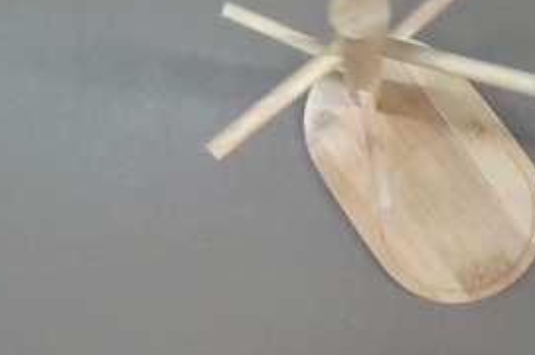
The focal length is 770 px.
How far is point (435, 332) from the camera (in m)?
0.610
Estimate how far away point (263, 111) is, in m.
0.345
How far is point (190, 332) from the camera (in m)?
0.620
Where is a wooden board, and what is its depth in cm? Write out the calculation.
Position in the image: (462, 227)
Edges: (354, 225), (501, 123)
Size in the image = sqrt((501 - 354)^2 + (225 - 123)^2) = 179 px
Actual size ≈ 13.6 cm
Distance = focal length * actual size / size in the image = 770 * 13.6 / 179 = 58.5 cm
